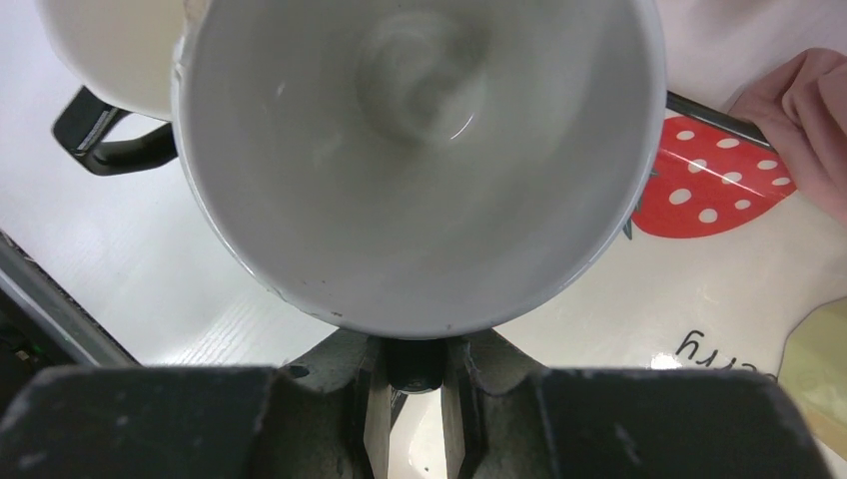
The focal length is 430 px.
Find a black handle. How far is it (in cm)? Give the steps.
Position in the image: (89, 119)
Edges: (59, 118), (165, 162)
Size in the image = √((165 − 59)² + (162 − 118)²) = 115 px
Real size ≈ 4.1 cm
Distance = focal length × real size ÷ size in the image = 430 × 4.1 ÷ 115 = 15.3 cm
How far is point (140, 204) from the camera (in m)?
0.255
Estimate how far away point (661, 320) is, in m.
0.220
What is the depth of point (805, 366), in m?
0.200
